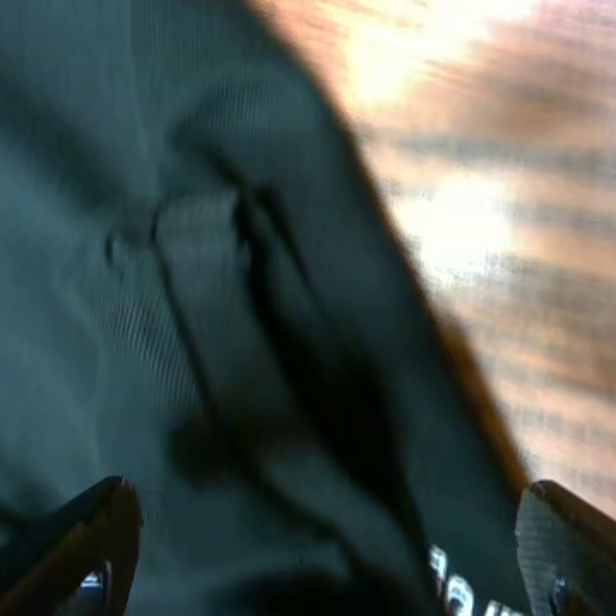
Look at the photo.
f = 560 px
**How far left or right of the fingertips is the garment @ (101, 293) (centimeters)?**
left 5.5 cm

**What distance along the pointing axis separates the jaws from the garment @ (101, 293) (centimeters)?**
5.3 cm

